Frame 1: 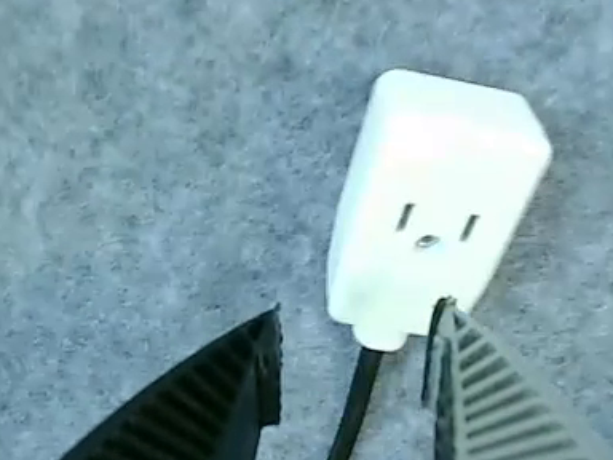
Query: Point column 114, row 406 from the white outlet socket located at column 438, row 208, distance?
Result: 9.5 cm.
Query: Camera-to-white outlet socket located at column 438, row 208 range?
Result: 12.7 cm.
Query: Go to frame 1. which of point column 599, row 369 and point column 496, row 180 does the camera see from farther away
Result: Point column 599, row 369.
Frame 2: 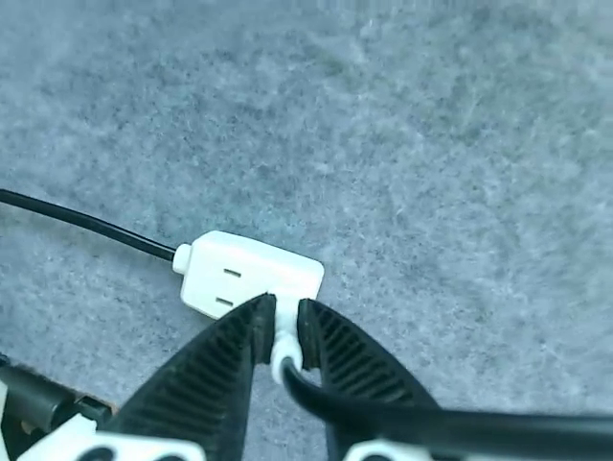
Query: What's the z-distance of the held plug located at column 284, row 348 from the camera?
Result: 11.5 cm.
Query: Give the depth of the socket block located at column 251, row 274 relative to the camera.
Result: 15.8 cm.
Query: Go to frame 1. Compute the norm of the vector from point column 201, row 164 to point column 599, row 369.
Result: 11.1 cm.
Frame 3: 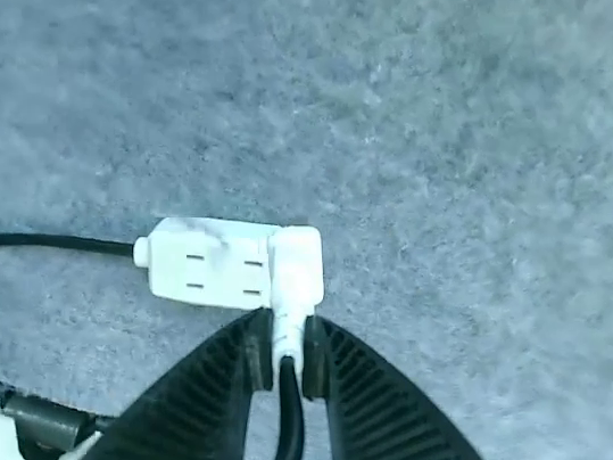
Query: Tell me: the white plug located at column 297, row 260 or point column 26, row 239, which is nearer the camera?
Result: The white plug located at column 297, row 260.
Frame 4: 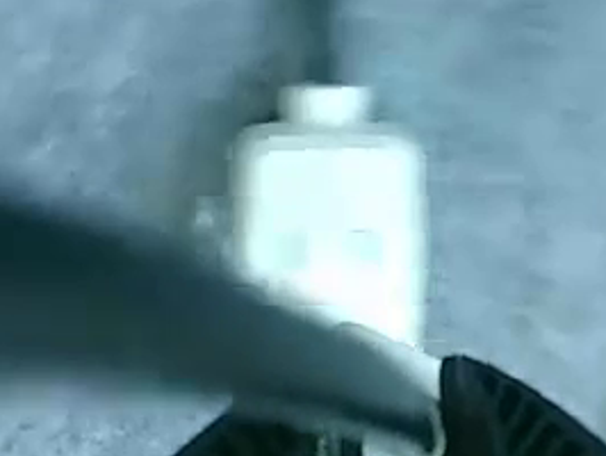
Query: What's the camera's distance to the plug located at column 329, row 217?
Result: 16.7 cm.
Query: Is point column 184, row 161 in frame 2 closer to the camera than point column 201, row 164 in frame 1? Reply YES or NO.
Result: NO.
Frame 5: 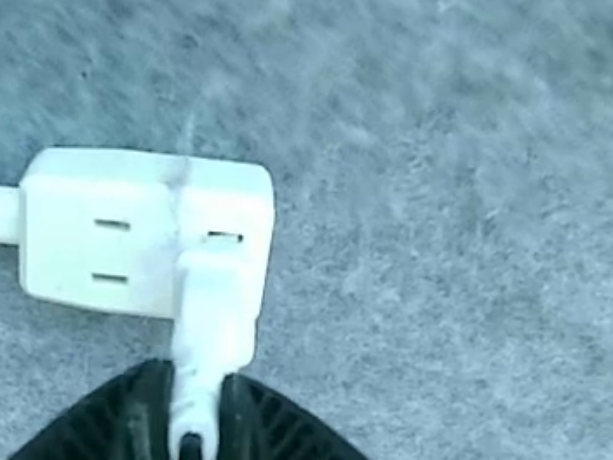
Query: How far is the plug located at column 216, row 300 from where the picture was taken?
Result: 13.8 cm.
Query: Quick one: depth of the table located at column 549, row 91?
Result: 15.6 cm.
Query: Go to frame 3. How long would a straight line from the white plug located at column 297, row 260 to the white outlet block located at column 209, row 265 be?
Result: 6.1 cm.
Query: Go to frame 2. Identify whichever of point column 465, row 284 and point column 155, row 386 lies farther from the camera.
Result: Point column 465, row 284.
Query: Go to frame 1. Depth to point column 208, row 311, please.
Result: 16.1 cm.
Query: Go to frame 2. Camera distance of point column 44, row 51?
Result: 17.5 cm.
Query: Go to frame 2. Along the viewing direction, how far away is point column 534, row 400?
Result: 16.4 cm.
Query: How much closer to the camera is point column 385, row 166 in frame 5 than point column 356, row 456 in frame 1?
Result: 2.5 cm.
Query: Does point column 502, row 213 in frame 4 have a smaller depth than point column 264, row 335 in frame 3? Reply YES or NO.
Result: NO.
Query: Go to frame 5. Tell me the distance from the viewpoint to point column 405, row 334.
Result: 18.0 cm.
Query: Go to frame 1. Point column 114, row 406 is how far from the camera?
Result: 17.2 cm.
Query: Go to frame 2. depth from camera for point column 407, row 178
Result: 16.0 cm.
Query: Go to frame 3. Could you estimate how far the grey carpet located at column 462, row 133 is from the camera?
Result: 18.0 cm.
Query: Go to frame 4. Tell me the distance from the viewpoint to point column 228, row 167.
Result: 17.8 cm.
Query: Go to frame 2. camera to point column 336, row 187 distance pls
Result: 16.5 cm.
